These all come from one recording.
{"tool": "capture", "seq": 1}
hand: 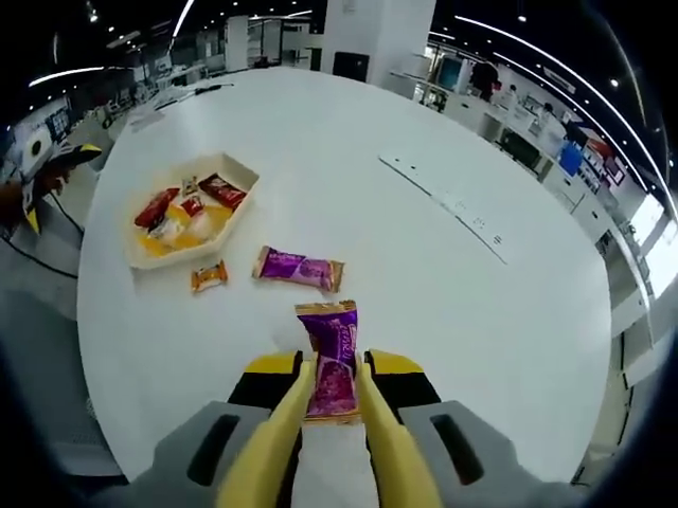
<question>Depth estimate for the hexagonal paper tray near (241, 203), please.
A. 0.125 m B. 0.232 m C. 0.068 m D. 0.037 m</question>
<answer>B</answer>
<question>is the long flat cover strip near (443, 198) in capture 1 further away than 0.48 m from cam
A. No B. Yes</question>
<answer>A</answer>
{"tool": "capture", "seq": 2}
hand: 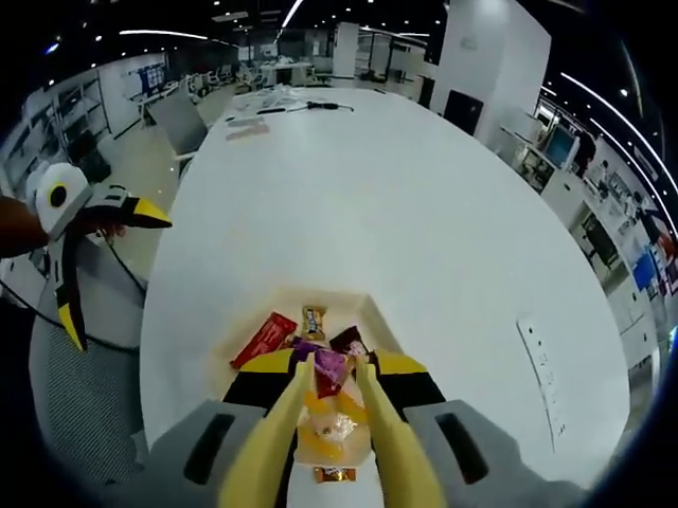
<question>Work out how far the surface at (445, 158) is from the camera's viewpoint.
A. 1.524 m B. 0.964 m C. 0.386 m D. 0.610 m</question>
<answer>D</answer>
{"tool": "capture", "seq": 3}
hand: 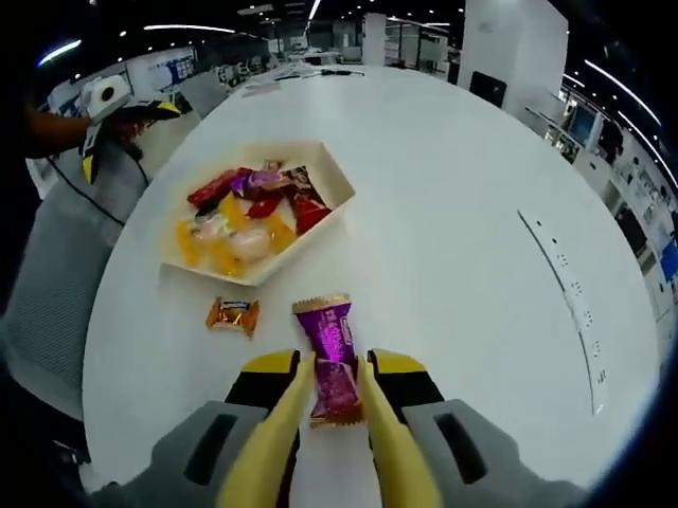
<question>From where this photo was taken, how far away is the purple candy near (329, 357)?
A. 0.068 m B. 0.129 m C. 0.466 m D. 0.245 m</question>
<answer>B</answer>
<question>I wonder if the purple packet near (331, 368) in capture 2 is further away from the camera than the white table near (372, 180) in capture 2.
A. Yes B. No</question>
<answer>B</answer>
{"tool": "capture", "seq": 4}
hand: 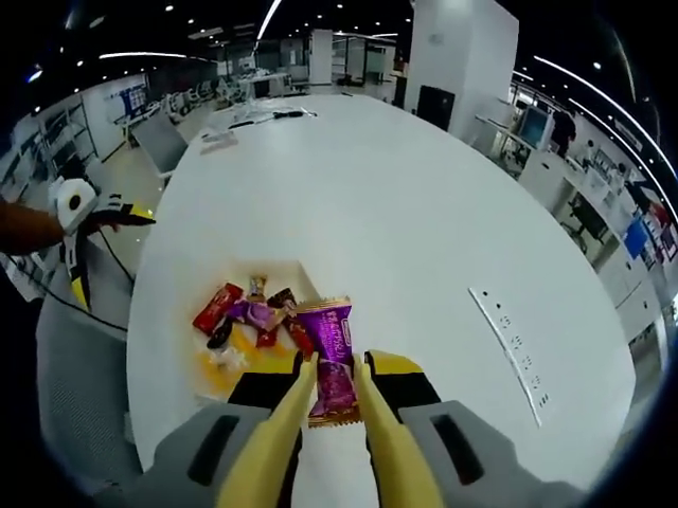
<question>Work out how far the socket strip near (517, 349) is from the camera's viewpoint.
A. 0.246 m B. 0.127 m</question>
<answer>A</answer>
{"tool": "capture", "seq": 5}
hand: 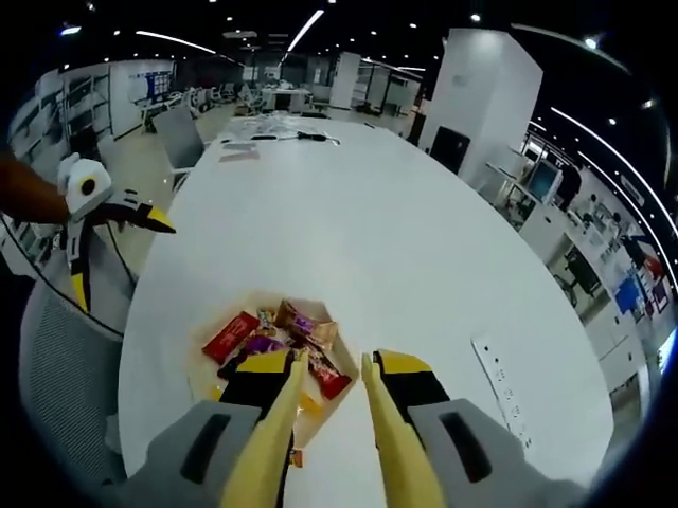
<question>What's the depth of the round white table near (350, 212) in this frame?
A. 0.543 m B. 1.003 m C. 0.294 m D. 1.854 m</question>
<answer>A</answer>
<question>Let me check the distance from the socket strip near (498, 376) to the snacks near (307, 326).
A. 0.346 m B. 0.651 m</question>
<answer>A</answer>
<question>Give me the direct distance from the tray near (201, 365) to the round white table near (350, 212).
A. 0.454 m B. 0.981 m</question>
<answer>A</answer>
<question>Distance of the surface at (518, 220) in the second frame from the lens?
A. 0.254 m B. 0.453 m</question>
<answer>B</answer>
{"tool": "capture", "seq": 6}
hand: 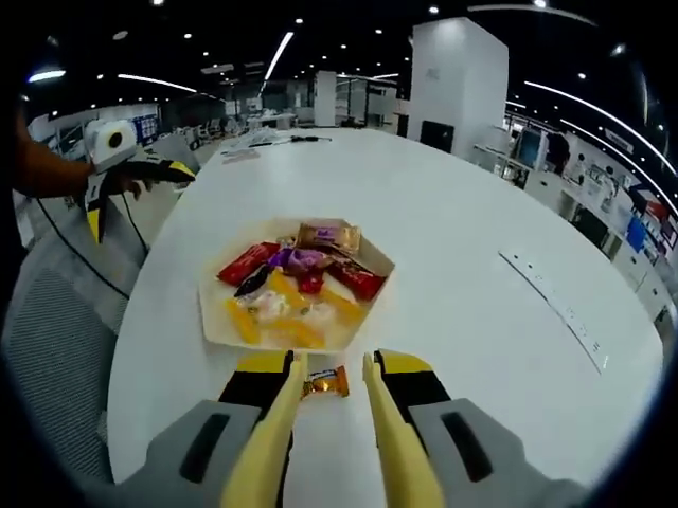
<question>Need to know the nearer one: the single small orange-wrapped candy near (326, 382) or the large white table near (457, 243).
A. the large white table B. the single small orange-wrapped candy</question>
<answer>B</answer>
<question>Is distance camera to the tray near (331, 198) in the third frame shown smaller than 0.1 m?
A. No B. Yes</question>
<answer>A</answer>
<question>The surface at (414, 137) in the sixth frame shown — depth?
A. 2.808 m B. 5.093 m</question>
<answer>A</answer>
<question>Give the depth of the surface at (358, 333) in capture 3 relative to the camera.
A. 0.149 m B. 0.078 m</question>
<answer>A</answer>
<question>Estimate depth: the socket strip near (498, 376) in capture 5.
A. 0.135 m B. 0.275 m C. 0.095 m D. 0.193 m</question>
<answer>B</answer>
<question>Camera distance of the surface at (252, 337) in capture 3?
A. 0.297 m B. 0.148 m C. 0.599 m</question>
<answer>B</answer>
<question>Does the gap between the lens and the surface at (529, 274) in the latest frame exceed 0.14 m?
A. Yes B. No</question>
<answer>A</answer>
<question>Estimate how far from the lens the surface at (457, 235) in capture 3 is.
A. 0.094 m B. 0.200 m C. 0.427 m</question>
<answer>B</answer>
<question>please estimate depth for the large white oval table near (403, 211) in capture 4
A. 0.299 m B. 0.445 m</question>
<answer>B</answer>
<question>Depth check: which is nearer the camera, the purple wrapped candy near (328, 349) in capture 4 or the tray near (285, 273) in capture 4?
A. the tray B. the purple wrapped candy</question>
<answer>B</answer>
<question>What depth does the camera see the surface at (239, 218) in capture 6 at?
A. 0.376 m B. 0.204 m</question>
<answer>A</answer>
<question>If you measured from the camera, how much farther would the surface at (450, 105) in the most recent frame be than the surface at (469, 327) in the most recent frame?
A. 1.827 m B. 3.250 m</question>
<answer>A</answer>
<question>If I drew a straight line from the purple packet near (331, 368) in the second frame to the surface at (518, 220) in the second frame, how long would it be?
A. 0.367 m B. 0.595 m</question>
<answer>B</answer>
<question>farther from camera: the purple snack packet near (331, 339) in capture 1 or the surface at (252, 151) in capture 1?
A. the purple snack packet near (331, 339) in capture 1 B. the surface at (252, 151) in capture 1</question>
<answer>B</answer>
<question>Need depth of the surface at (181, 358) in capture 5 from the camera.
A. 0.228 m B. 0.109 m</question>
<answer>A</answer>
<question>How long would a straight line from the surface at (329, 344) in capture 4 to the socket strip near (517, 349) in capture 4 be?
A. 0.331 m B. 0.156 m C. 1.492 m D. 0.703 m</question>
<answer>A</answer>
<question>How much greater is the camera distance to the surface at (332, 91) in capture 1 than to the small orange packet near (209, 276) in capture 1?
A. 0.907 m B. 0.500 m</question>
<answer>B</answer>
